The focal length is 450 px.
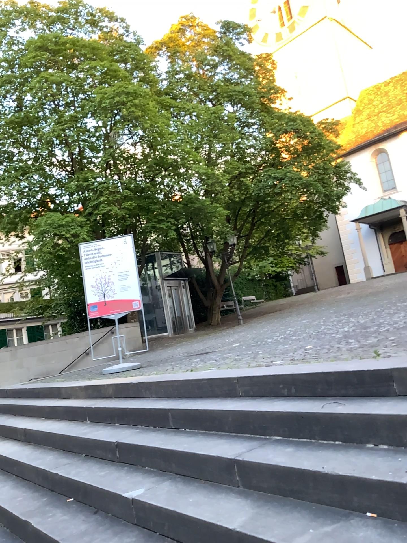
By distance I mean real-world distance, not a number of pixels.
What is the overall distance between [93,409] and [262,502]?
8.62 feet

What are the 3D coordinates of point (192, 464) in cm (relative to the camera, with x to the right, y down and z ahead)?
(-5, 113, 254)

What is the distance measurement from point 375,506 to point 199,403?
175 centimetres

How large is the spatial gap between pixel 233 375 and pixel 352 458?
1.38m

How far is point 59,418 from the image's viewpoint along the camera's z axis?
14.5ft

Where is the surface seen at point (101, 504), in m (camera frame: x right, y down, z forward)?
(-0.61, 1.45, 2.70)

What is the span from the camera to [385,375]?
7.72 feet

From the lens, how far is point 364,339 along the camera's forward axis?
3.96 meters

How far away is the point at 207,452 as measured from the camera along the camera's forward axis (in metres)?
2.49

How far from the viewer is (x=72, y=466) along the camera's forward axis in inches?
131

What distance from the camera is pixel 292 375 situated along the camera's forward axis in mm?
2834

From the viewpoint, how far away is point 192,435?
2.87m

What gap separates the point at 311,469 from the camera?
190cm

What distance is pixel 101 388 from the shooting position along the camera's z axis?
15.0 feet

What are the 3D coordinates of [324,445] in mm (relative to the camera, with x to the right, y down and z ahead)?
(584, 861, 2141)
